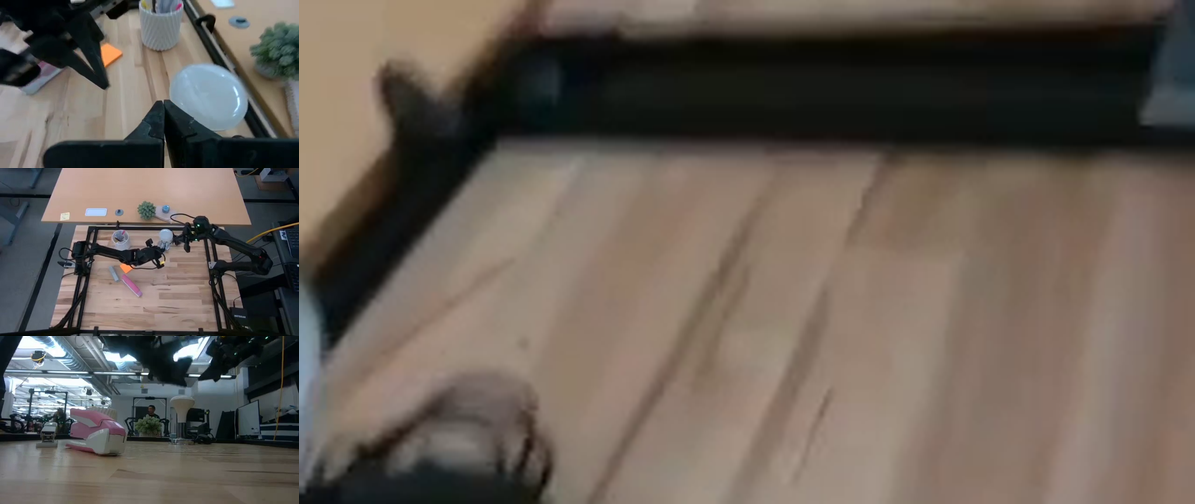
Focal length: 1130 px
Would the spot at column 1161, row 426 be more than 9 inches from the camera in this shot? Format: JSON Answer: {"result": true}
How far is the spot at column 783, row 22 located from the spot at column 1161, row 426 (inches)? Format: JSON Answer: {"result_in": 11.2}
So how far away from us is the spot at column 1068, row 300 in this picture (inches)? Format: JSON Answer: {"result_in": 15.5}
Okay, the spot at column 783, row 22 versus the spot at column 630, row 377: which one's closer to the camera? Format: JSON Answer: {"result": "spot at column 630, row 377"}
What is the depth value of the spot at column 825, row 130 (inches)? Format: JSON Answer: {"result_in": 19.0}
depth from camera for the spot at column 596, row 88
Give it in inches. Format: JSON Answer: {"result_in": 20.9}
